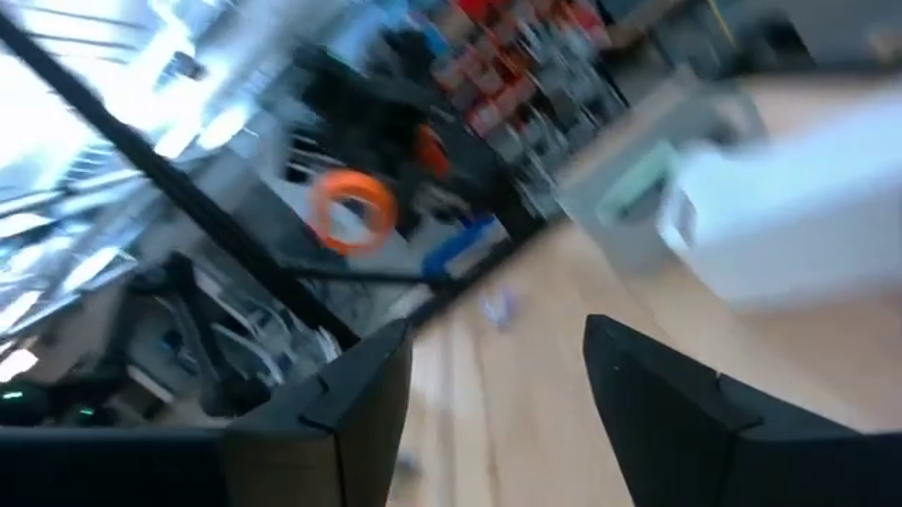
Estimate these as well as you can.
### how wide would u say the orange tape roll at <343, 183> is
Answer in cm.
Approx. 6.4 cm

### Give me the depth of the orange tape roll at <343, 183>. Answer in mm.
Approx. 352 mm

